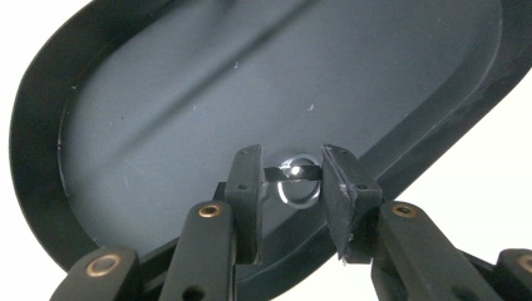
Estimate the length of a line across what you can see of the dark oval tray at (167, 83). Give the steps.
True size ≈ 21.1 cm
Edges: (11, 134), (463, 134)
Size in pixels = 463 − 11 = 452 px
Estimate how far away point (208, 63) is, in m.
0.149
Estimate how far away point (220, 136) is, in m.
0.148
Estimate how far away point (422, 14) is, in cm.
17.1
